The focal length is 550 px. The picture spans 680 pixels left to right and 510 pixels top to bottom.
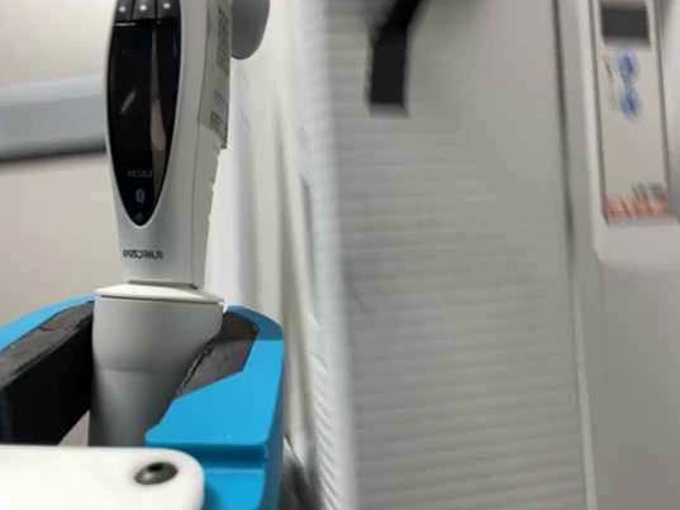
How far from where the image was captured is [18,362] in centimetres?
9.2

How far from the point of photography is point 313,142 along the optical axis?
265mm

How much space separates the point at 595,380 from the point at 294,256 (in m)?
0.174

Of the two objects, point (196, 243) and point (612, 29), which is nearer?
point (196, 243)

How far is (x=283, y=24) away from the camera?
0.306 meters

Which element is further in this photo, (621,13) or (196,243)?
(621,13)

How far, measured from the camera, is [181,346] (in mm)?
109

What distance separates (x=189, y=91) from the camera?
109 mm

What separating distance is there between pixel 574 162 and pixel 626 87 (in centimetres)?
5.1

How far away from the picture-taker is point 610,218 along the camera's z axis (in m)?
0.283

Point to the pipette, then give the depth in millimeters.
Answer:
[167, 134], 109 millimeters

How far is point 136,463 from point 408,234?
0.682 ft

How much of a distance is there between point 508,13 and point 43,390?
0.263 metres

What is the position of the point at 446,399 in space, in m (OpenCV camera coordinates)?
(0.051, 0.069, 0.264)

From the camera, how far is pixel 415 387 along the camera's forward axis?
262 millimetres

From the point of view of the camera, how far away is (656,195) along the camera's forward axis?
0.954 feet

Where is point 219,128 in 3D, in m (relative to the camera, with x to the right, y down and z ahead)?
(-0.025, -0.027, 0.118)

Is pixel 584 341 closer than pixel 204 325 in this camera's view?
No
